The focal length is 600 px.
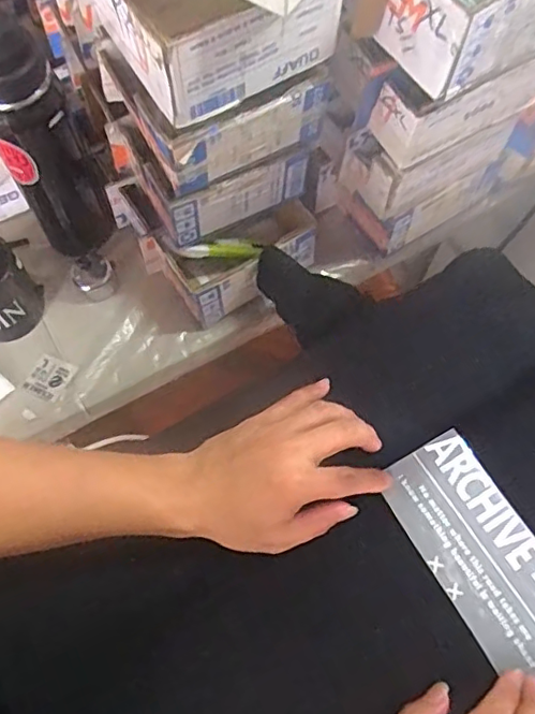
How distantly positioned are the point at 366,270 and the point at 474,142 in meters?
0.19

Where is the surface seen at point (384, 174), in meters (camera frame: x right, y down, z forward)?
(0.111, -0.173, 0.577)

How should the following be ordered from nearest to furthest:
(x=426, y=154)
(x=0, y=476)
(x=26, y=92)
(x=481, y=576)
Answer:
(x=0, y=476), (x=481, y=576), (x=26, y=92), (x=426, y=154)

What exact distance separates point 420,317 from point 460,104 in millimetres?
183

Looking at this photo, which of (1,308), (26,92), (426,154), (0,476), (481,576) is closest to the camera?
(0,476)

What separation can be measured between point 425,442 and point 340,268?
29.2 cm

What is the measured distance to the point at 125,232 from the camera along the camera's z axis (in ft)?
2.46

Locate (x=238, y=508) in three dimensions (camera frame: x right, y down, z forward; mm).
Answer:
(-20, 105, 417)

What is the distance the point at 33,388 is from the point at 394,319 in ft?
1.30

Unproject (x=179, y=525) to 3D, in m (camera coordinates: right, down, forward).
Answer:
(-0.062, 0.118, 0.419)

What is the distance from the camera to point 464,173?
65.6cm

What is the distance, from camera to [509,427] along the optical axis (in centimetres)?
50.8

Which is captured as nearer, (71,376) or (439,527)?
(439,527)

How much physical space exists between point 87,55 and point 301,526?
50.3 cm

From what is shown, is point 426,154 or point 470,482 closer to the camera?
point 470,482

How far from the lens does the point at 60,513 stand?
0.39 m

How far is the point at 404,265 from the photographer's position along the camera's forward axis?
0.79 meters

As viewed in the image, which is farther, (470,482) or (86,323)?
(86,323)

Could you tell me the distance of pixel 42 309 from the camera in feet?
2.27

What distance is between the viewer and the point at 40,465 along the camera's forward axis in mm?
387

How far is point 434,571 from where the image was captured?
452 mm

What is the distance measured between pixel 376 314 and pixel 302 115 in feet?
0.62

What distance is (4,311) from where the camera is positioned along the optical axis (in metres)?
0.63
